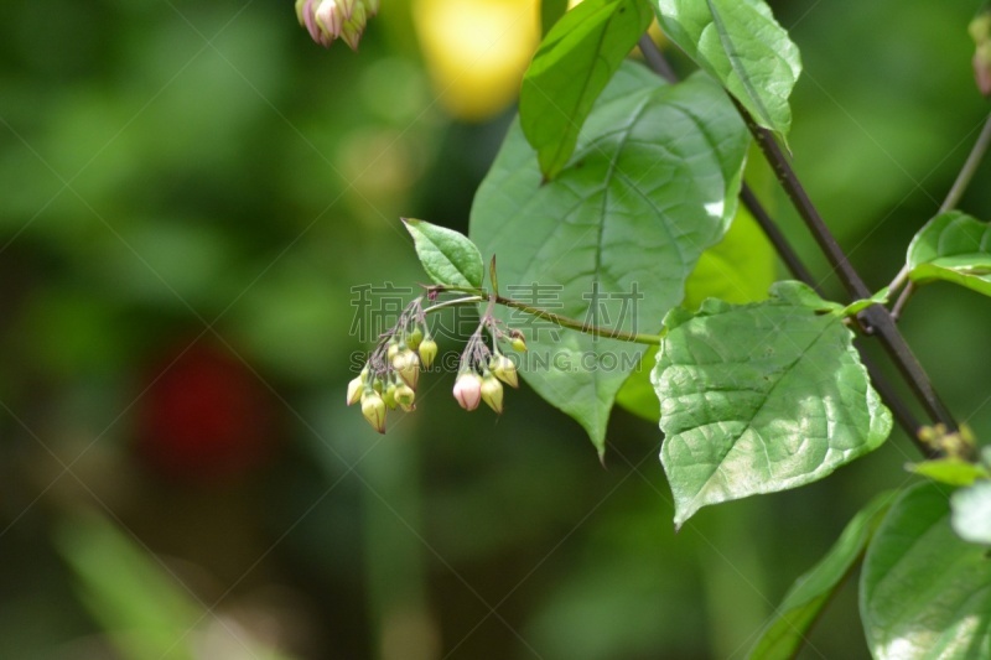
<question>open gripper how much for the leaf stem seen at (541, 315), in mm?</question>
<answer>2 millimetres</answer>
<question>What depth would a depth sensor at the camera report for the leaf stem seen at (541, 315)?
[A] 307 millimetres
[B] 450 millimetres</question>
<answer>[B] 450 millimetres</answer>
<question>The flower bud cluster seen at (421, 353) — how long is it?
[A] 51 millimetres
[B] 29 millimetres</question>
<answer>[A] 51 millimetres</answer>
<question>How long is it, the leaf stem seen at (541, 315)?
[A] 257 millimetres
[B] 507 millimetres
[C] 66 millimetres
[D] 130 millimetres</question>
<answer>[C] 66 millimetres</answer>
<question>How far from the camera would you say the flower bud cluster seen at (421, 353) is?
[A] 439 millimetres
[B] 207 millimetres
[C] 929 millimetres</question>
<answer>[A] 439 millimetres</answer>
